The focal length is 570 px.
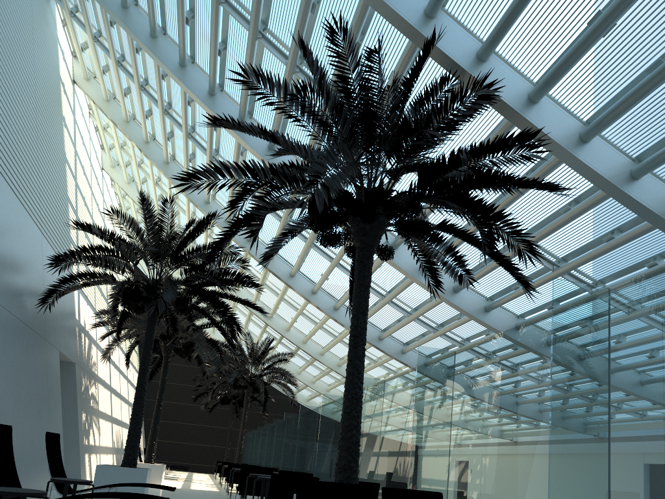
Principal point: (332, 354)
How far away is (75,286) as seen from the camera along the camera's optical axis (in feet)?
42.8

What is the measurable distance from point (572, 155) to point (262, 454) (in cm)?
1773

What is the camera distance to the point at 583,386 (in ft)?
14.3

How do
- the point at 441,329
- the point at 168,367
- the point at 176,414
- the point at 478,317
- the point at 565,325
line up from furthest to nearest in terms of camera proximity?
1. the point at 176,414
2. the point at 168,367
3. the point at 441,329
4. the point at 478,317
5. the point at 565,325

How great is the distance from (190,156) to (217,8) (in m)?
7.46

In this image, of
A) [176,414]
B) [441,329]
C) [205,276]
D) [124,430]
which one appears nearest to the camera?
[205,276]

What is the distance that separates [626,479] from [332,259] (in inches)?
537

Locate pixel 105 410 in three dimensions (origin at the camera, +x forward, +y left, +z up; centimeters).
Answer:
(2042, 819, -200)

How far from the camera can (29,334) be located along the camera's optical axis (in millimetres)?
11347

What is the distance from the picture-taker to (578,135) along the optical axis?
834cm

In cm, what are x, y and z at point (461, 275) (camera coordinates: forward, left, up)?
(963, -219, 136)

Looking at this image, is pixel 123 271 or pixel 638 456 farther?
pixel 123 271

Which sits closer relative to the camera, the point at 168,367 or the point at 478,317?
the point at 478,317

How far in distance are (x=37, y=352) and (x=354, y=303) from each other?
774 centimetres

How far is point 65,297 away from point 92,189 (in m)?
8.35

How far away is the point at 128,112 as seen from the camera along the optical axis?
1956 centimetres

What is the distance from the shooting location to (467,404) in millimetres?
6730

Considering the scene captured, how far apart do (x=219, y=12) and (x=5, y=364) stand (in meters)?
7.83

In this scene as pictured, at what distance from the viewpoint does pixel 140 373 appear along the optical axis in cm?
1237

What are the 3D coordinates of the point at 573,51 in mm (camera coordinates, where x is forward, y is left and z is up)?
(7288, -3097, 3902)

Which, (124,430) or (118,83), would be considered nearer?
(118,83)

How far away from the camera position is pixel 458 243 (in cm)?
1233

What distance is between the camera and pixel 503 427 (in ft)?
19.2
